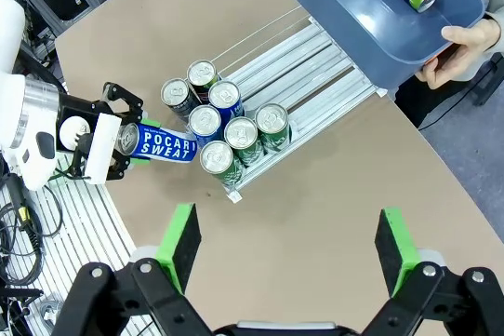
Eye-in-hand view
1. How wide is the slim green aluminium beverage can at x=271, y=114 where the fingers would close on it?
0.046 meters
